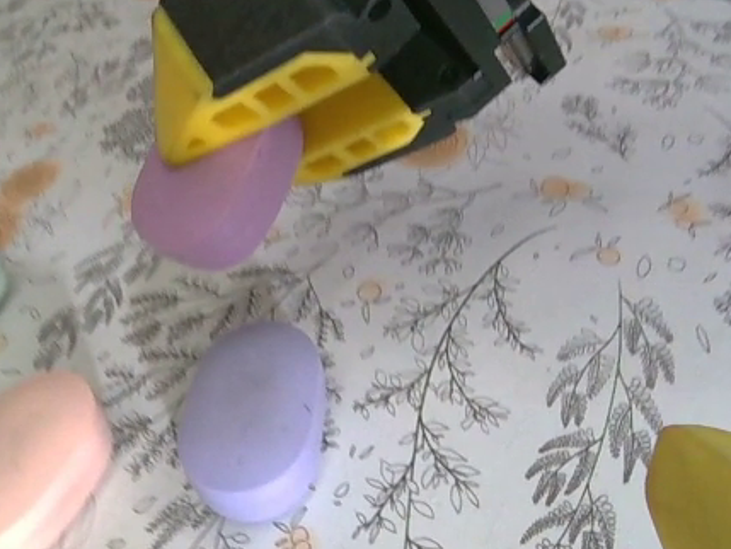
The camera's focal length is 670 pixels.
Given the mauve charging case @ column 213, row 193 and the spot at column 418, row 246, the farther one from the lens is the spot at column 418, row 246.
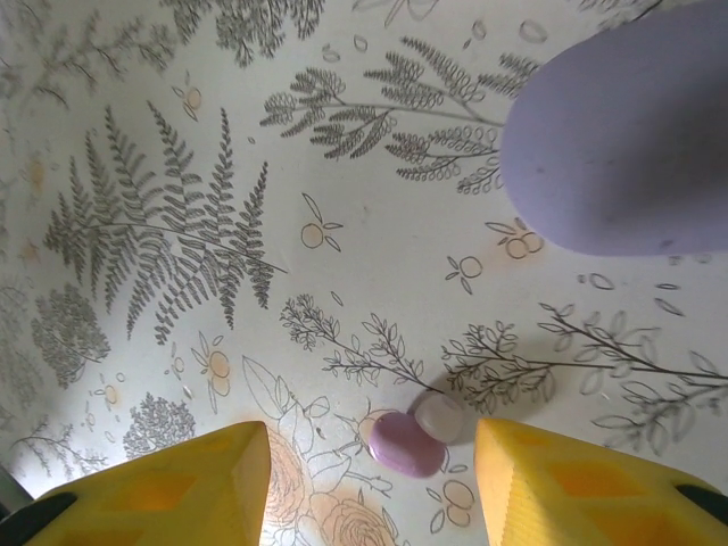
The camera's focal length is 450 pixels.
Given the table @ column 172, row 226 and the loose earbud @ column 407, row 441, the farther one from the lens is the table.
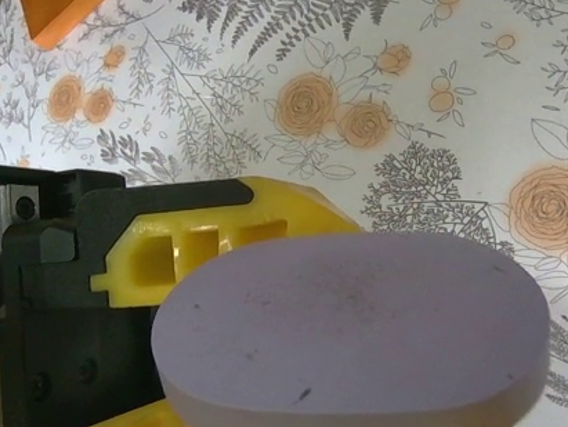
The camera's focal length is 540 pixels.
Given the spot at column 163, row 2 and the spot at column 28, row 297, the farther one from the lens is the spot at column 163, row 2.
